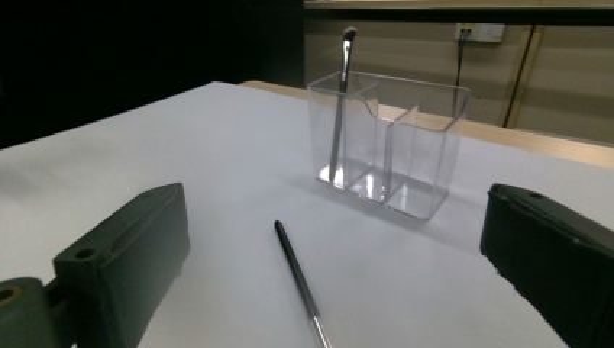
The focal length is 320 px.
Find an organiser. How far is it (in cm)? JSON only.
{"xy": [387, 125], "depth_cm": 24.9}
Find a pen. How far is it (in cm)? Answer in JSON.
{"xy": [293, 263], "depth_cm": 23.4}
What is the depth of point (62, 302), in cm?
5.6
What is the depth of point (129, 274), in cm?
6.4
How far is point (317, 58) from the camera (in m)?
1.72
